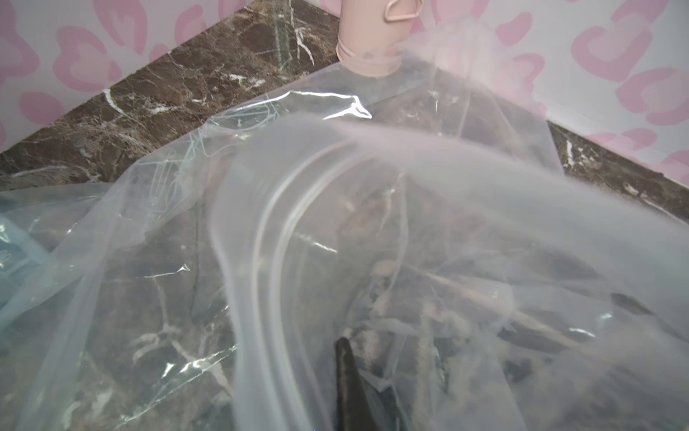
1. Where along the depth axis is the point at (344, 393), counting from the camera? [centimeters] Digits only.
6.7
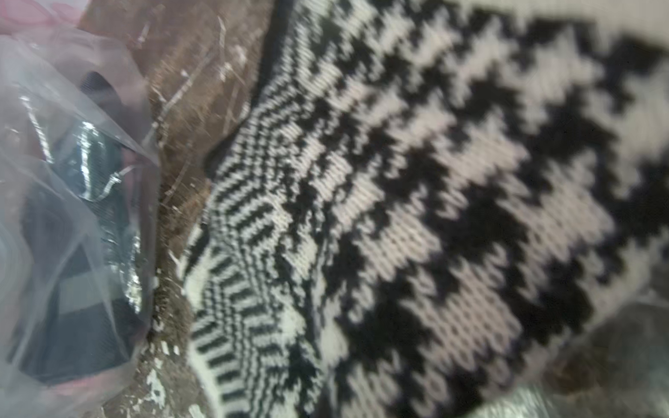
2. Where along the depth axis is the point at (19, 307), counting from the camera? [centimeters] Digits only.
25.5
